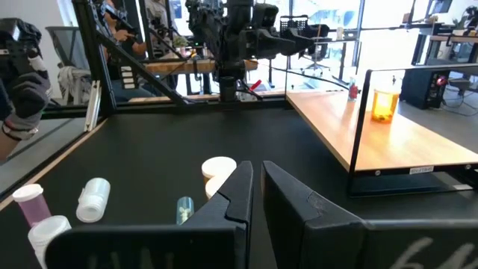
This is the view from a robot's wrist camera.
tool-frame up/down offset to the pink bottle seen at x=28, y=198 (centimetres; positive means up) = -9.4
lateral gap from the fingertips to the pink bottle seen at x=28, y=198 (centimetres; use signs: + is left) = 23.0
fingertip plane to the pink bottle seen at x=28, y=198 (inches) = 4.5
